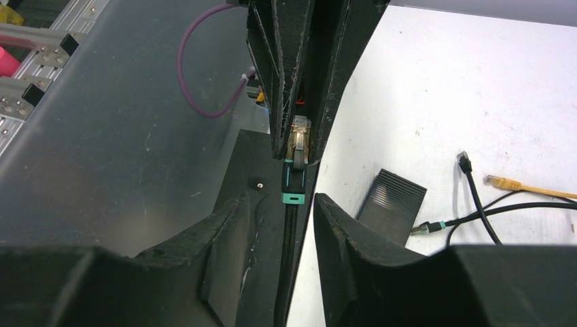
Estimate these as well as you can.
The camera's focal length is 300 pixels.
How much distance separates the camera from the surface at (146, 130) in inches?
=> The range from the camera to the surface at (146, 130) is 18.9 inches.
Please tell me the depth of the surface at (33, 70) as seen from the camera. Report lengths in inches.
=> The surface at (33, 70) lies at roughly 21.5 inches from the camera.
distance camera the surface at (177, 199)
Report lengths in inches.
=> In this image, the depth of the surface at (177, 199) is roughly 16.9 inches.
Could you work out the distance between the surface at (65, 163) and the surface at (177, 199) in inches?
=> Straight-line distance, the surface at (65, 163) to the surface at (177, 199): 7.9 inches.
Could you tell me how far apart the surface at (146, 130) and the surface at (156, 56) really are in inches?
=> The distance of the surface at (146, 130) from the surface at (156, 56) is about 6.3 inches.
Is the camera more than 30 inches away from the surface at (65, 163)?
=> no
